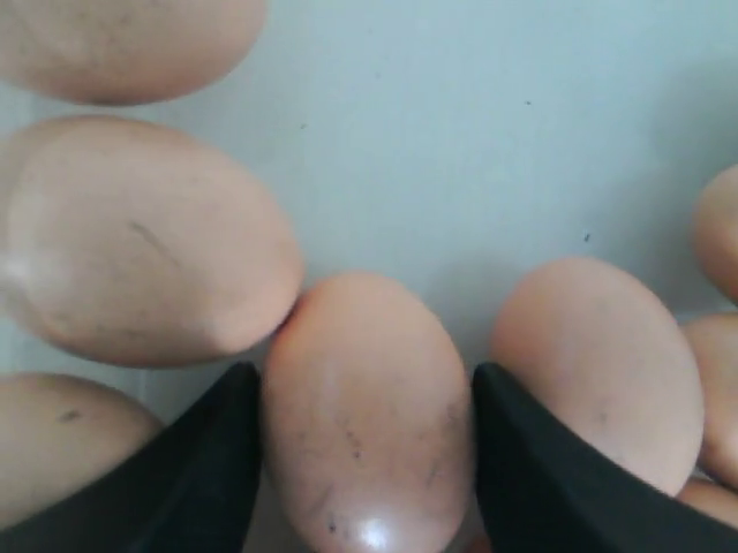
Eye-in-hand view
What planar move lines the claw up with the smooth orange-brown oval egg at (713,333), no forward motion (inches)? Answer in JSON. Use signs: + is right and down.
Answer:
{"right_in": 3.1, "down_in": -0.4}
Work out how much the end effector should move sideways and vertically to point at the brown egg at (367,398). Answer in inches. Answer in JSON. Positive means right and down.
Answer:
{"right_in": 0.0, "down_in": -0.6}
How much approach distance remains between the fingertips and the smooth orange-brown oval egg at (713,333) (inches)? Answer in JSON.
Answer:
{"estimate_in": 0.5}
